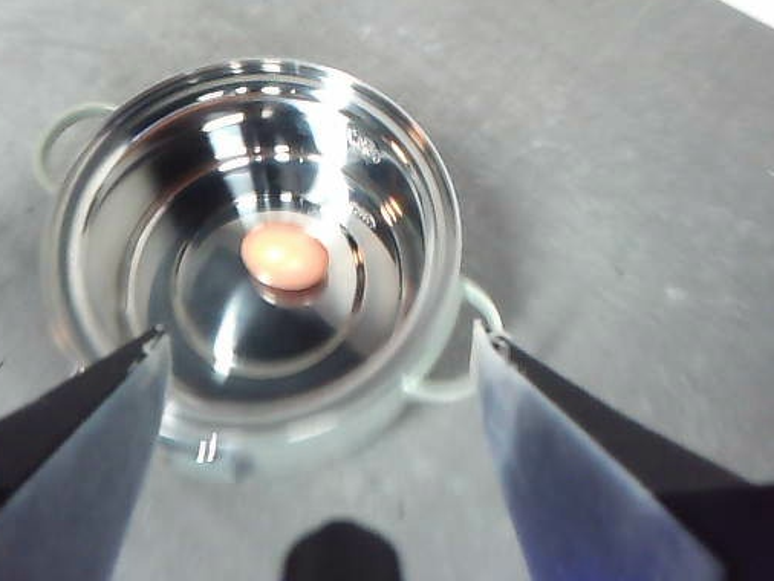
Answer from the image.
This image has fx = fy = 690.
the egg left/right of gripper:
Left.
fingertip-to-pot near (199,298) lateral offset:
Left by 87 millimeters.
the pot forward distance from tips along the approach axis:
285 millimeters.
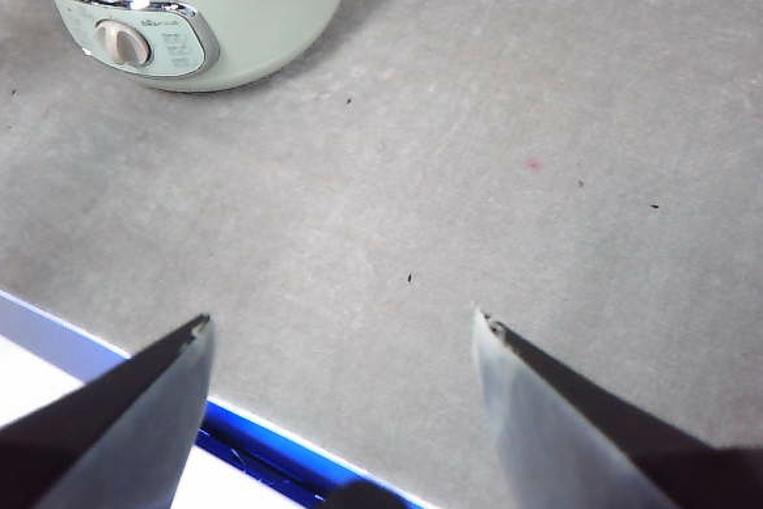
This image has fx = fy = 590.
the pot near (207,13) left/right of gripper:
Left.
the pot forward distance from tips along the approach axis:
313 millimeters.
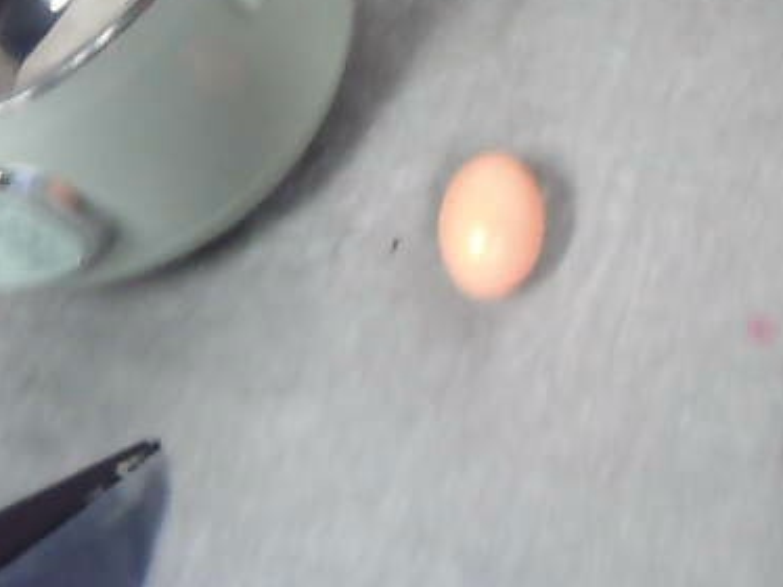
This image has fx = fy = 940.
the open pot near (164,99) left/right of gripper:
Left.
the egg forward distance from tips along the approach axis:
231 millimeters.
